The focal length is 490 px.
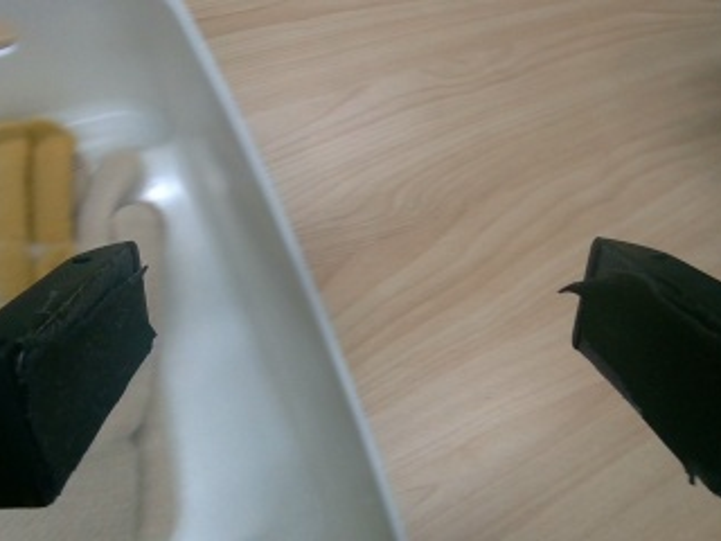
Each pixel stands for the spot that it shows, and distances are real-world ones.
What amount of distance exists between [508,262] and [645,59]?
0.742ft

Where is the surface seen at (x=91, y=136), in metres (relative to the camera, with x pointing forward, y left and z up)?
(0.251, 0.143, 0.071)

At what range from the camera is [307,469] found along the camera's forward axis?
0.810 feet

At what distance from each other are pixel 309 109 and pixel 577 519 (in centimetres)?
28.7

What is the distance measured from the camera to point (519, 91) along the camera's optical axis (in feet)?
1.150

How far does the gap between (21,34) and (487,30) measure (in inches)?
11.62

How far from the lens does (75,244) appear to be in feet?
0.736

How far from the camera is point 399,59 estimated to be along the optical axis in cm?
32.5

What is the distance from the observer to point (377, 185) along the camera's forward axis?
0.979 ft

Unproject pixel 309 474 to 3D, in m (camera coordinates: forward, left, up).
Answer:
(0.247, 0.026, -0.104)

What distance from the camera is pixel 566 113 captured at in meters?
0.359

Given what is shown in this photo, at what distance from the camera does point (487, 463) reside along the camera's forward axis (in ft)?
0.914

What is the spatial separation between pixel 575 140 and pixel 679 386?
32.1cm

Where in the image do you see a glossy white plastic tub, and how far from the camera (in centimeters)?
[269,294], 26.3 centimeters

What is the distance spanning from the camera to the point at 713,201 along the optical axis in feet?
1.255

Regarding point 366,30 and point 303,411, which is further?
point 366,30

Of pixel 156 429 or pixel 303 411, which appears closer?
pixel 156 429

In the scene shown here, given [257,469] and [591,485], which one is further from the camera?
[591,485]

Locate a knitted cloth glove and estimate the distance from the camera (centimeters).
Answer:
[30,213], 22.0 centimeters
